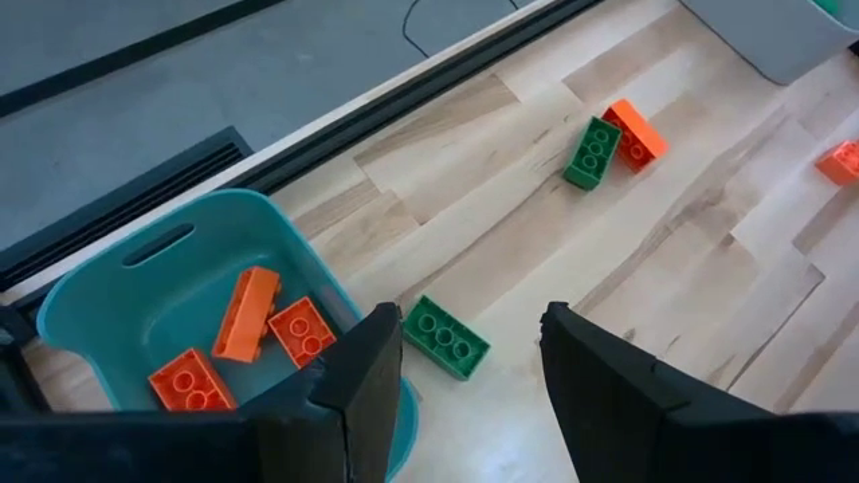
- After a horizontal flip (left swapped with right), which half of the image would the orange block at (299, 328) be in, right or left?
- Right
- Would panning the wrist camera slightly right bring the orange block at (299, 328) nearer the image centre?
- No
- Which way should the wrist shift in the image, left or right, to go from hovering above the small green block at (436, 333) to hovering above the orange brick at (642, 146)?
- Right
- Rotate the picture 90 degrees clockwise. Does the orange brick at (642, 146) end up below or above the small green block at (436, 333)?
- Below
